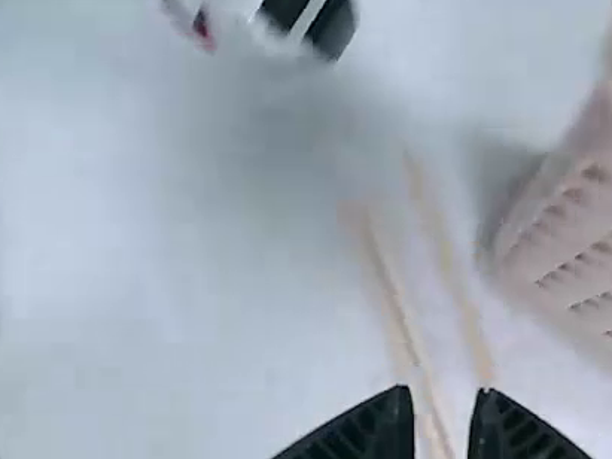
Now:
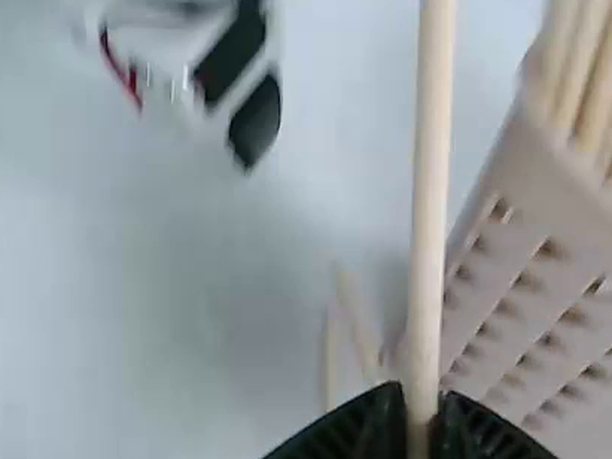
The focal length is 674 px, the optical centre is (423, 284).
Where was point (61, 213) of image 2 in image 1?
[148, 124]
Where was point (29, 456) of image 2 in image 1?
[150, 356]
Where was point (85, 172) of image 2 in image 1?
[164, 77]
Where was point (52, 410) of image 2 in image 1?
[164, 315]
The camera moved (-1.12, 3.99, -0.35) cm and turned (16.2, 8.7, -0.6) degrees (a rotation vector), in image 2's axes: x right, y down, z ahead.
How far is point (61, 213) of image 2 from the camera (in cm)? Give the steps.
In image 1: (148, 124)
Lens distortion: small
Without the rotation = (148, 124) rotated by (-16.2, -8.7, 0.6) degrees = (30, 310)
Parallax in y = 310 - 213 = 97 px
Pixels from centre = 310 - 284 = 26 px
Depth = (focal length × move down - pixels from centre × move ahead) / parallax = (674 × 3.99 - 26 × (-0.35)) / 97 = (2689.26 - (-9.1)) / 97 = 2698.36 / 97 = 27.8 cm
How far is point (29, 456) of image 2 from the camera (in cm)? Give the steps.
In image 1: (150, 356)
Lens distortion: small
Without the rotation = (150, 356) rotated by (-16.2, -8.7, 0.6) degrees = (-8, 572)
Parallax in y = 572 - 456 = 116 px
Pixels from centre = 572 - 284 = 288 px
Depth = (focal length × move down - pixels from centre × move ahead) / parallax = (674 × 3.99 - 288 × (-0.35)) / 116 = (2689.26 - (-100.8)) / 116 = 2790.06 / 116 = 24.1 cm
